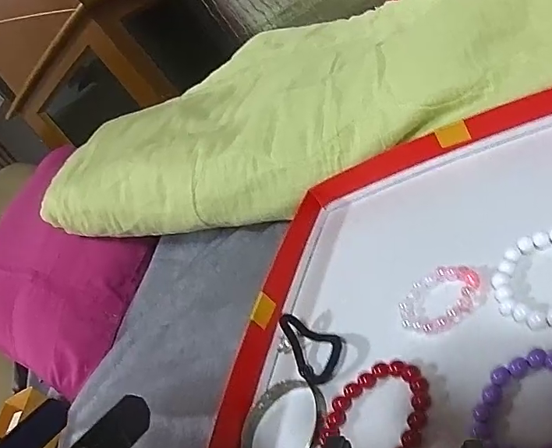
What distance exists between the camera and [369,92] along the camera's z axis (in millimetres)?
408

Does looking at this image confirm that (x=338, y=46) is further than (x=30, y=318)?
No

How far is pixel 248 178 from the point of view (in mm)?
456

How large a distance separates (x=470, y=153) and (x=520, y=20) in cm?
13.6

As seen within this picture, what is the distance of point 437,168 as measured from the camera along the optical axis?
360 millimetres

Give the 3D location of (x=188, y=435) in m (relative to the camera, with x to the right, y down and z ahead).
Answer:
(-0.072, 0.154, 0.333)

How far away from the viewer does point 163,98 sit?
0.99 m

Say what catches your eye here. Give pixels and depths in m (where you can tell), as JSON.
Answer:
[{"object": "silver bangle", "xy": [284, 426]}, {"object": "magenta cushion", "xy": [54, 282], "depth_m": 0.612}, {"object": "green folded blanket", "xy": [428, 79], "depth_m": 0.371}, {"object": "black hair tie", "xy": [311, 352]}]

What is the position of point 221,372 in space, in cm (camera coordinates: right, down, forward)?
(-4.5, 11.4, 36.3)

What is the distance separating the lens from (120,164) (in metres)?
0.55

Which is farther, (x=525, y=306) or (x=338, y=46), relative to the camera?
(x=338, y=46)

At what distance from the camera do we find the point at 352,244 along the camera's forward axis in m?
0.36

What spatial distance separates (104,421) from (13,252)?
0.59m

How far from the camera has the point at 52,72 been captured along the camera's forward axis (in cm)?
101.4

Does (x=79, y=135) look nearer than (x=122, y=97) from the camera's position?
No

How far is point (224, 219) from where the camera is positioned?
0.49 m

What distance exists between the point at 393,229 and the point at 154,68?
2.687ft

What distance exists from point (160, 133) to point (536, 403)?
0.51m
